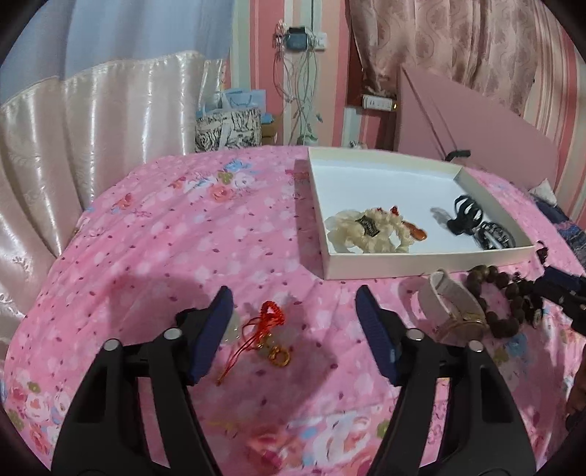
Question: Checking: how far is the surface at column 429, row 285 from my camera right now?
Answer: 6.3 inches

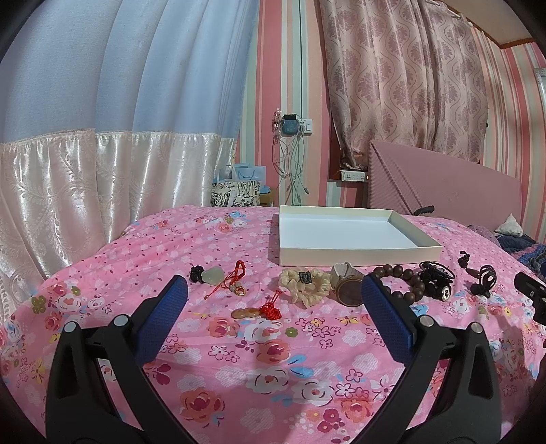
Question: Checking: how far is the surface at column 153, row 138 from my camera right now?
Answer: 18.8 inches

